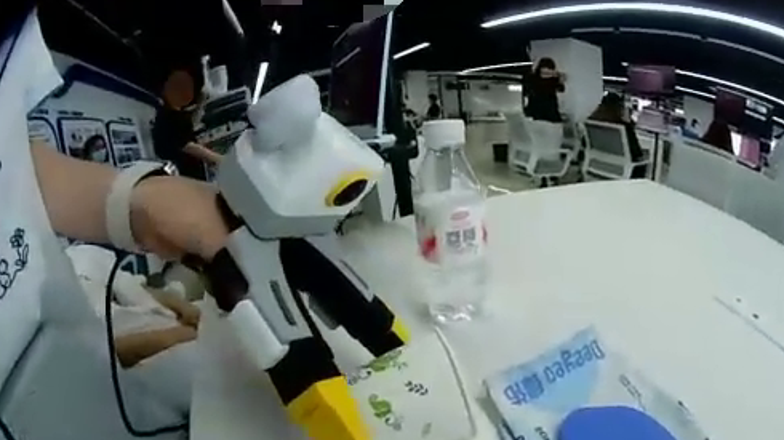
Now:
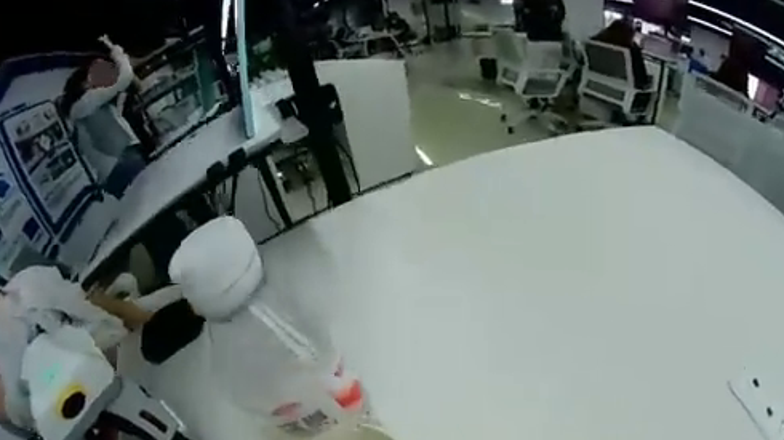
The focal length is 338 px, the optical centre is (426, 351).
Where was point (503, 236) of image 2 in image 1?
[542, 230]
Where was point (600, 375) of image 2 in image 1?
[623, 288]
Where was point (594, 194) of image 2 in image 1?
[602, 214]
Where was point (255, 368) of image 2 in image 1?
[454, 185]
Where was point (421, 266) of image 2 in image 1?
[490, 241]
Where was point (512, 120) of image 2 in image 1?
hidden
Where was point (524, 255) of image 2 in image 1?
[559, 238]
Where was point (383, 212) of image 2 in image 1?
hidden
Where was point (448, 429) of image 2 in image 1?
[530, 307]
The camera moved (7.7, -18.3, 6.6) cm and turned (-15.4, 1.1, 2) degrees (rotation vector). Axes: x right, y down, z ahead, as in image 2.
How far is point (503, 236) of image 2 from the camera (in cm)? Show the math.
Same point in image 1: (542, 230)
Lens distortion: too large to triangulate
Depth ≈ 33.6 cm
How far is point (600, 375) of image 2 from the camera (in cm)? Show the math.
Same point in image 1: (623, 288)
Lens distortion: too large to triangulate
Depth ≈ 23.9 cm
